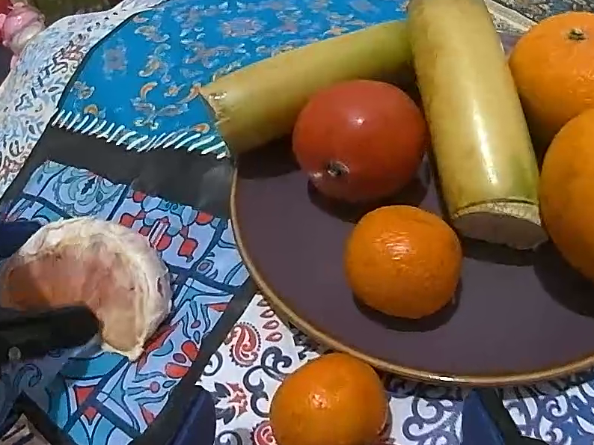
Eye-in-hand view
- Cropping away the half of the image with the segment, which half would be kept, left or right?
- right
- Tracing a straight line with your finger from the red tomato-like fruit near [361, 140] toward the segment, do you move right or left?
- left
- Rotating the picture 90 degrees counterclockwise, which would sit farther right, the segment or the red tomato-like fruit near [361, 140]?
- the segment
